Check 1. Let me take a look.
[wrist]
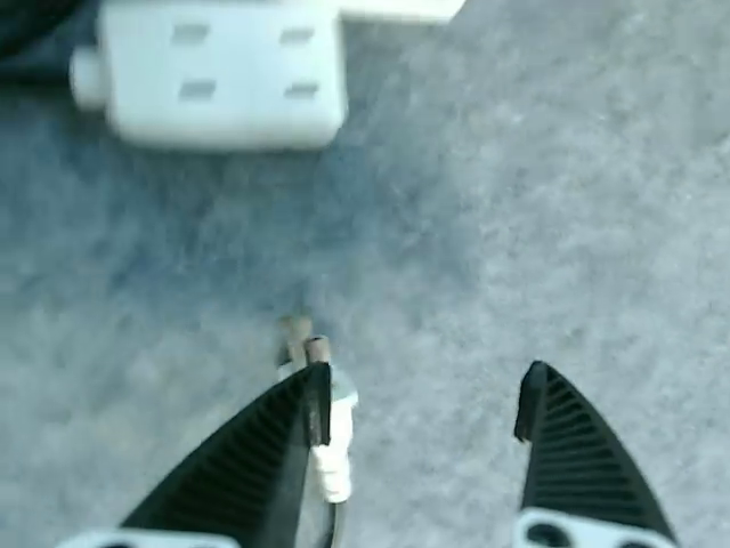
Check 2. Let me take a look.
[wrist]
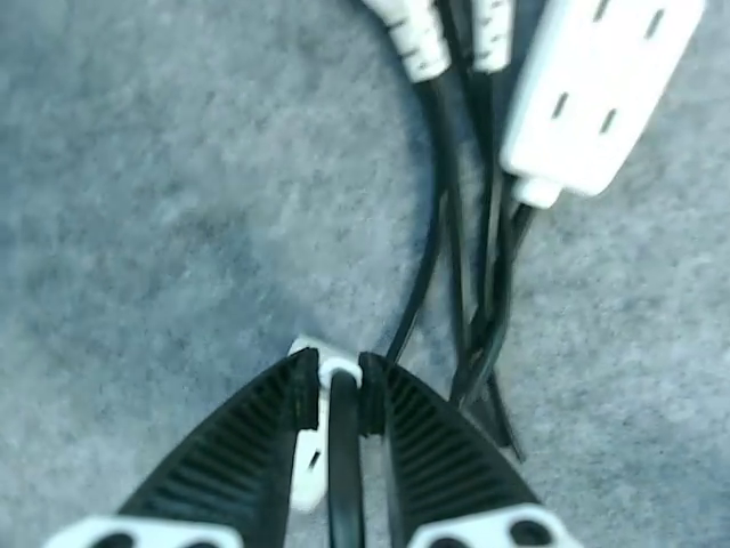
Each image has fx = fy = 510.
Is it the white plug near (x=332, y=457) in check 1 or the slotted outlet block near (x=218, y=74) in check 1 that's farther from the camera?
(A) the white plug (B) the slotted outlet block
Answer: (A)
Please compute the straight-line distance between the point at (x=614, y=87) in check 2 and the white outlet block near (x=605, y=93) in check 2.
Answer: 0.002 m
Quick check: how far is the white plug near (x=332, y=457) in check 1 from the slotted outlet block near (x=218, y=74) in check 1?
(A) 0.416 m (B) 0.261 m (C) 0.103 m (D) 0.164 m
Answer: (C)
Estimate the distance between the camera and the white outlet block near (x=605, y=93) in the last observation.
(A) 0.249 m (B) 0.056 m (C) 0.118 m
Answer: (C)
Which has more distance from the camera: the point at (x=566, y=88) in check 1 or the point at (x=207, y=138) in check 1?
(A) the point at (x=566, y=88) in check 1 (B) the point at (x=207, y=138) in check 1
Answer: (A)
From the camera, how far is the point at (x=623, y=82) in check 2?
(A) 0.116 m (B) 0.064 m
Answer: (A)
